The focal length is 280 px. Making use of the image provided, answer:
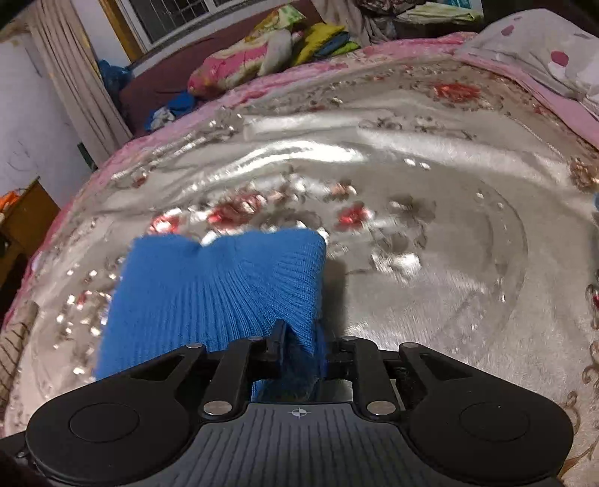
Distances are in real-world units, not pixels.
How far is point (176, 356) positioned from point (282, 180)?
0.287 metres

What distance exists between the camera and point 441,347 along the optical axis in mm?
151

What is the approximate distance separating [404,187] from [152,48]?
2334mm

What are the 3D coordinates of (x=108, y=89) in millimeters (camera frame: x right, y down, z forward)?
(-1497, -1318, 1492)

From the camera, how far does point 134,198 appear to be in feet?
1.596

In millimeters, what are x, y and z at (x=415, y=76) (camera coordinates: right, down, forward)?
(240, -379, 456)

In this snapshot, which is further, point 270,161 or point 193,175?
point 193,175

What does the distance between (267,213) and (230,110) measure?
40.4 centimetres

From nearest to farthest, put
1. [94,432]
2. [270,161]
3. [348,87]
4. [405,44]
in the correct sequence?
1. [94,432]
2. [270,161]
3. [348,87]
4. [405,44]

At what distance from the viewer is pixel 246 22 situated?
1320 millimetres

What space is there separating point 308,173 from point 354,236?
0.408 feet

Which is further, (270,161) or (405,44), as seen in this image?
(405,44)

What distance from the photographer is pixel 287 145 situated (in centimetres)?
38.0

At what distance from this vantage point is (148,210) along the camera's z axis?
41.9cm

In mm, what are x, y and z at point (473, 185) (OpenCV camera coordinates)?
(174, -74, 235)

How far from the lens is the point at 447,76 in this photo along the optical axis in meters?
0.428

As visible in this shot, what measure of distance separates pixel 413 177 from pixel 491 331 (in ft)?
0.599

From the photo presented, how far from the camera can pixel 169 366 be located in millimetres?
74

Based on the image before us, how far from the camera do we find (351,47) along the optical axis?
1182 millimetres

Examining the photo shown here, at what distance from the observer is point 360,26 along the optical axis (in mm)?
1222

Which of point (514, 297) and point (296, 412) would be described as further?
point (514, 297)

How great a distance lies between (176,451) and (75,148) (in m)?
2.662

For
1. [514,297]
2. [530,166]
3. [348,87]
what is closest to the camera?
[514,297]
